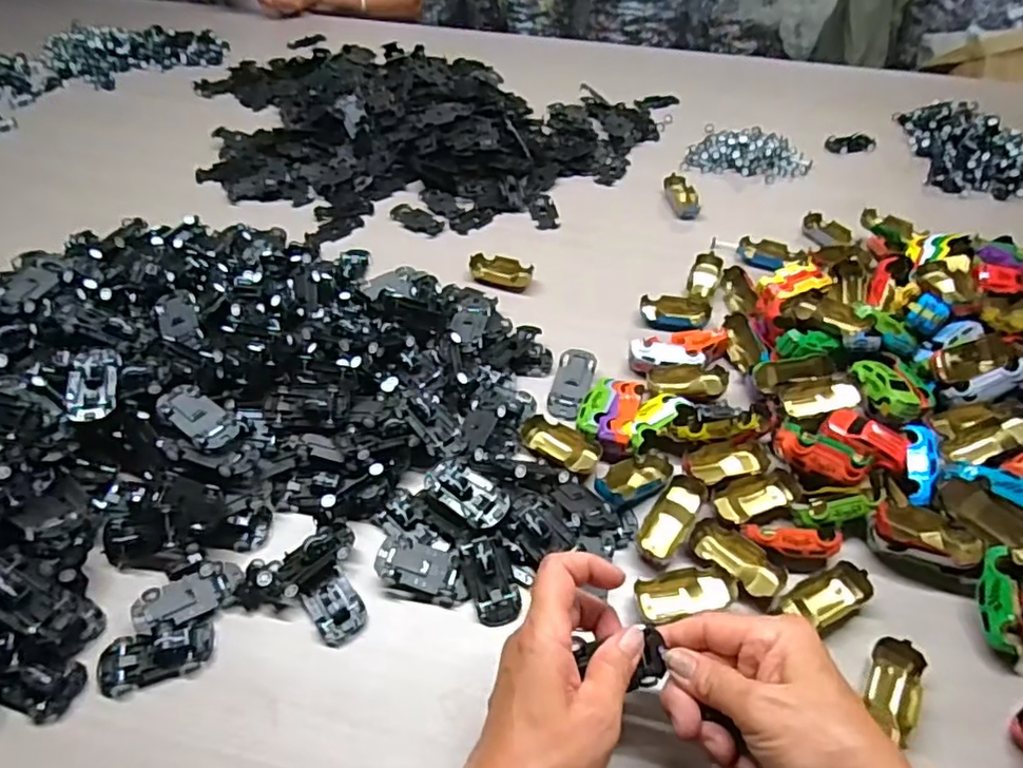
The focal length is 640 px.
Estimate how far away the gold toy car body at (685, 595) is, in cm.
41.4
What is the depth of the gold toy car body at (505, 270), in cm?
64.0
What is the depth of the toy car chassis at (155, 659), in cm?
38.8
